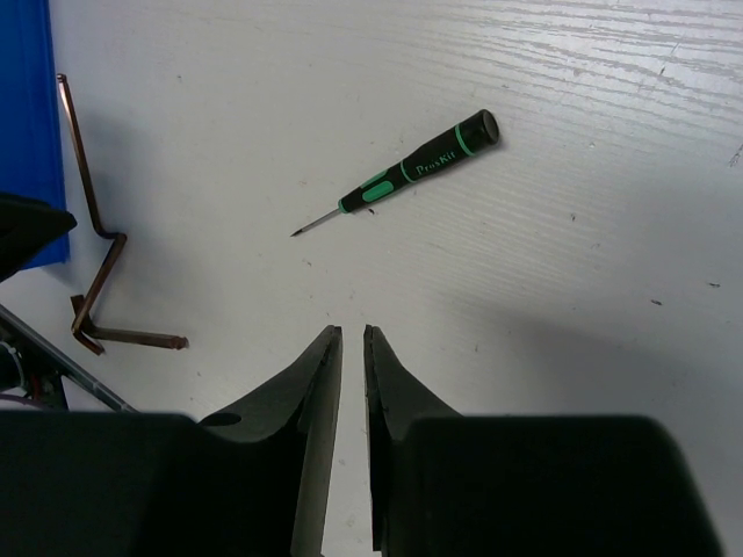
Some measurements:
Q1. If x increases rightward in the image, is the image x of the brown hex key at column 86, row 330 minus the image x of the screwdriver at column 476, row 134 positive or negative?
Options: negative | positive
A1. negative

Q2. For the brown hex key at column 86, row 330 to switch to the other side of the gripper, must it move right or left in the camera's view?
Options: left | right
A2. right

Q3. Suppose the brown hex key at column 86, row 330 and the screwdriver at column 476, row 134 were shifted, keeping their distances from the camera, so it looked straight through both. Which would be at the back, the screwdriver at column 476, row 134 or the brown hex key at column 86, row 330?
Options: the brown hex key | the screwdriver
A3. the brown hex key

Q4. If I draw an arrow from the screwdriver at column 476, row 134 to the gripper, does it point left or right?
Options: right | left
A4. left

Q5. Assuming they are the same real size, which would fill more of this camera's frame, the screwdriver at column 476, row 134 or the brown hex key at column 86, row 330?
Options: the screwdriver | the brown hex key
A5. the screwdriver

